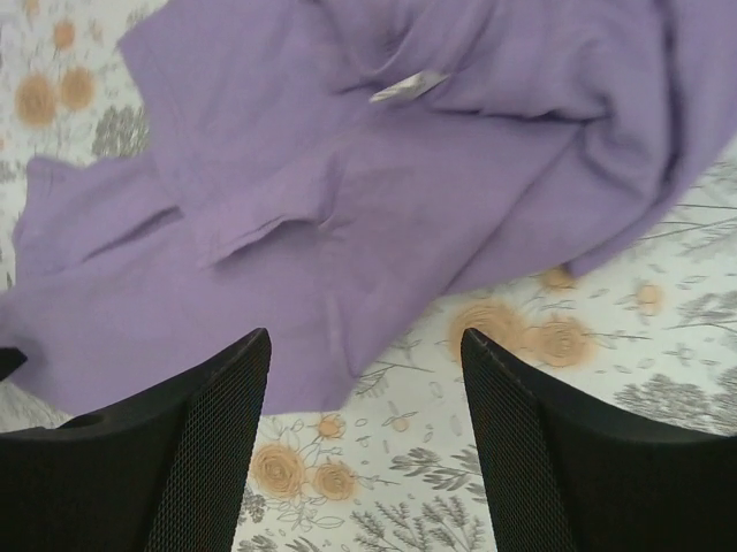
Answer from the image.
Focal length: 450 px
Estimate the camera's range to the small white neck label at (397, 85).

9.3 in.

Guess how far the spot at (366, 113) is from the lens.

10.5 in.

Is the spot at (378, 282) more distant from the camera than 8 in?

Yes.

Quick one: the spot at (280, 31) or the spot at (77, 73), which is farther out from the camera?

The spot at (77, 73).

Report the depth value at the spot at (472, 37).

8.5 in.

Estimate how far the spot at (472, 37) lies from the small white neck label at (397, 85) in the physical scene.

1.7 in.

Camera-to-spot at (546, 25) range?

8.1 in.

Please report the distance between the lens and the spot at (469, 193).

8.9 in.

